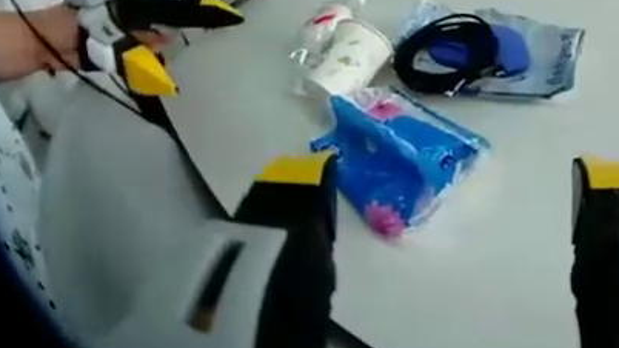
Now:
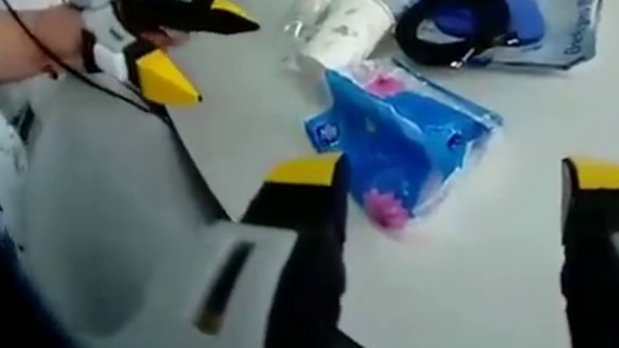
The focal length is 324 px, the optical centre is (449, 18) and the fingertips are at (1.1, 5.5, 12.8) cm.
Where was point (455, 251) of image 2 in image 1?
[449, 259]
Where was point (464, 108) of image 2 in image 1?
[455, 132]
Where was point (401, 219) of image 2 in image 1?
[397, 228]
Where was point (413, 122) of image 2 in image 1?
[409, 143]
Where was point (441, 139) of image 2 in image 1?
[434, 159]
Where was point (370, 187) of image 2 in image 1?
[370, 199]
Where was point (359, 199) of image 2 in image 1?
[360, 209]
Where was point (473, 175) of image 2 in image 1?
[462, 191]
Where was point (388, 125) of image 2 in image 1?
[387, 146]
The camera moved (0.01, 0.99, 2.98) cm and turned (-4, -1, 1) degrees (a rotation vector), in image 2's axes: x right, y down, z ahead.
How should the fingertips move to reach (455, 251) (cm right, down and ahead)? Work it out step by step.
In image 1: (449, 259)
Lens distortion: too large to triangulate
Depth ≈ 15.6 cm
Right of the camera ≈ 0.3 cm
Down from the camera ≈ 13.9 cm
From the fingertips = (right, down, depth) - fingertips = (0.3, 13.9, 15.6) - (1.1, 5.5, 12.8) = (-0.8, 8.4, 2.8) cm
Would closing now pinch that exact spot? no
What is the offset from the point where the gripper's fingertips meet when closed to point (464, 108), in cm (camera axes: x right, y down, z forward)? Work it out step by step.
In image 1: (455, 132)
Lens distortion: small
Corrected for the turn = (455, 132) rotated by (4, 1, -1) degrees = (462, 107)
Parallax in x = 462 - 464 = -2 px, too small to triangulate
Depth ≈ 23.5 cm
Right of the camera ≈ 1.1 cm
Down from the camera ≈ 6.7 cm
From the fingertips = (right, down, depth) - fingertips = (1.1, 6.7, 23.5) - (1.1, 5.5, 12.8) = (0.0, 1.2, 10.7) cm
Would closing now pinch that exact spot? no
